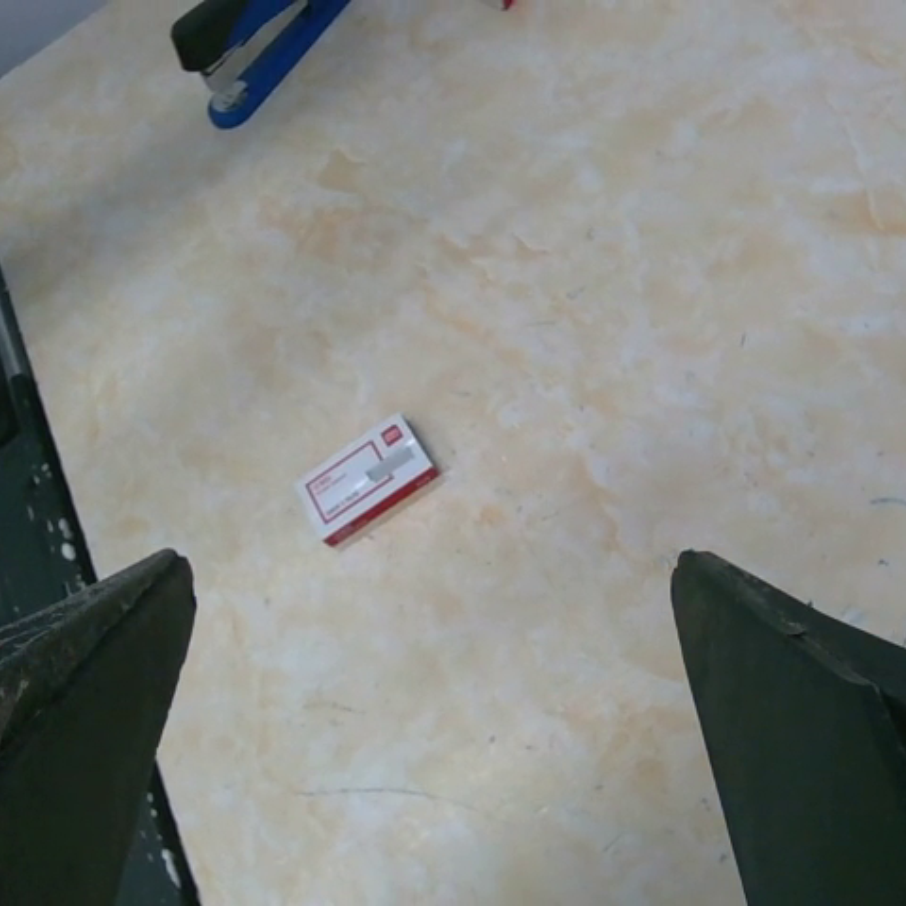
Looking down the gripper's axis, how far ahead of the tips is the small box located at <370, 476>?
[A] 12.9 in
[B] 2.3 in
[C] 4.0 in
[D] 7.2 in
[D]
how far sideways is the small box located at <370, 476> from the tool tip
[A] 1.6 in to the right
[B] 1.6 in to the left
[B]
